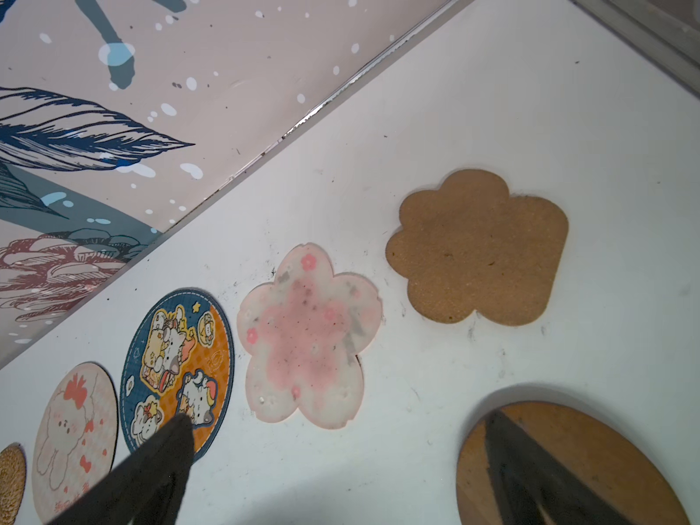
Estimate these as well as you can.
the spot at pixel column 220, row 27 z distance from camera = 27.0 centimeters
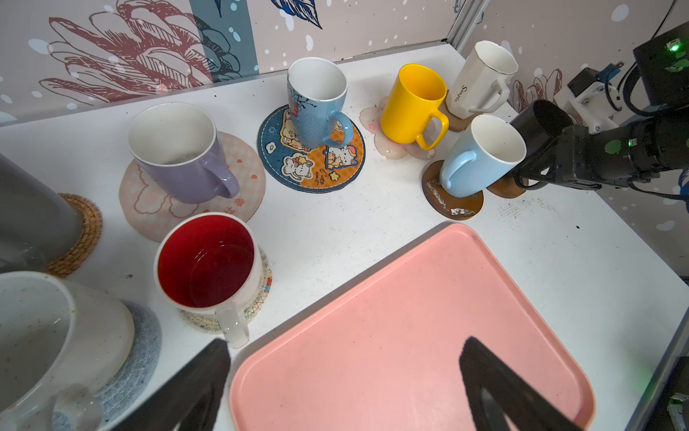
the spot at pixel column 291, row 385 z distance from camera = 25.6 centimeters
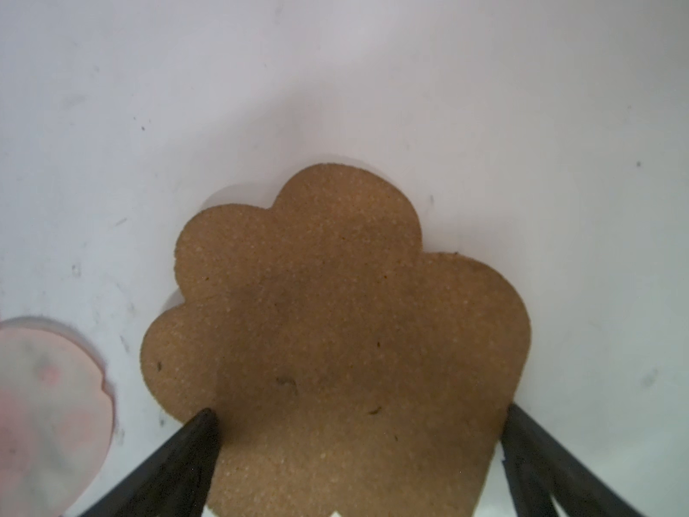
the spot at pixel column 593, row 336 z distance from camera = 8.9 centimeters
